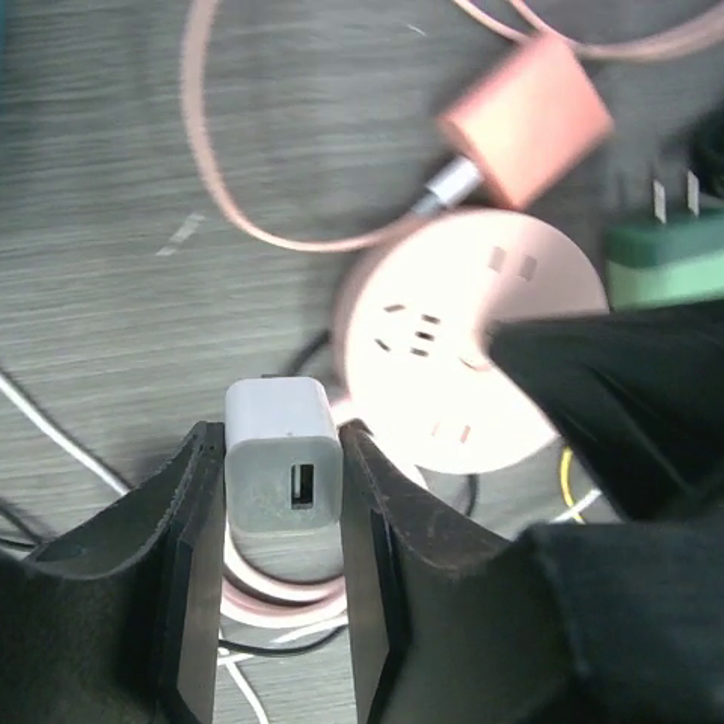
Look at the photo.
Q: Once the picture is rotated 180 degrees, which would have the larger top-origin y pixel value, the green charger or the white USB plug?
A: The green charger
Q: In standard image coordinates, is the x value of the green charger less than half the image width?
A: No
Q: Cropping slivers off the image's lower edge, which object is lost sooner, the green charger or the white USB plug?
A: The white USB plug
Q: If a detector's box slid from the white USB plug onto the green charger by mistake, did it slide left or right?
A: Right
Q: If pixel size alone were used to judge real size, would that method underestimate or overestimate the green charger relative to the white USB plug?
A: Underestimate
